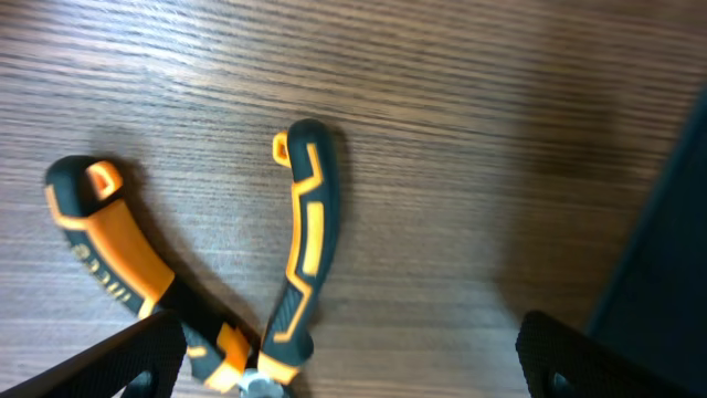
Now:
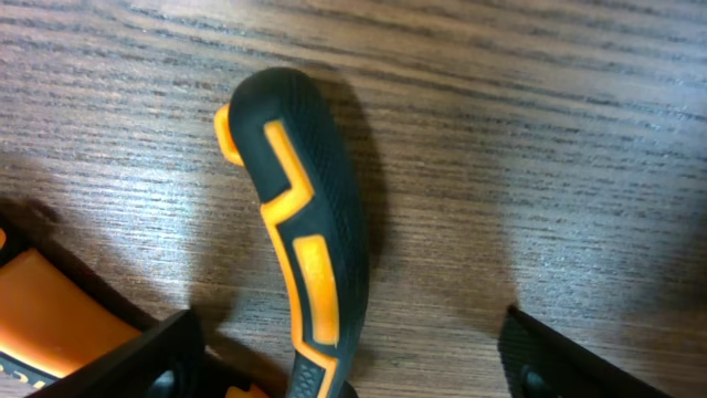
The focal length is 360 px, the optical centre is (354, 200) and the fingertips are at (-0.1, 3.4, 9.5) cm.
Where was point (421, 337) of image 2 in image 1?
[355, 285]
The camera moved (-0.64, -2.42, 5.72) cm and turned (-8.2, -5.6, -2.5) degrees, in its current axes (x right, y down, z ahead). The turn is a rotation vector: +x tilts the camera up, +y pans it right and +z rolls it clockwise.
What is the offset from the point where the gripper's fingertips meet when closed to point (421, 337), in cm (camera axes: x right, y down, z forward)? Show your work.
In image 1: (355, 285)
Lens distortion: small
Without the rotation = (355, 285) rotated by (8.2, 5.6, 2.5) degrees = (387, 233)
Shift in y = 233 - 337 = -104 px
Pixels from centre = 233 - 200 = 33 px
Depth = (focal length * move down - pixels from centre * move ahead) / shift = (360 * (-2.42) - 33 * 5.72) / (-104) = (-871.2 - 188.76) / (-104) = -1059.96 / (-104) = 10.2 cm
Right of the camera = (x - centre x) * depth / focal length = (421 - 354) * 10.2 / 360 = 1.9 cm
Down from the camera = (y - centre y) * depth / focal length = (337 - 200) * 10.2 / 360 = 3.9 cm
From the fingertips = (right, down, depth) - fingertips = (1.9, 3.9, 10.2) - (-0.1, 3.4, 9.5) = (2.0, 0.5, 0.7) cm
Would closing now pinch that exact spot? maybe
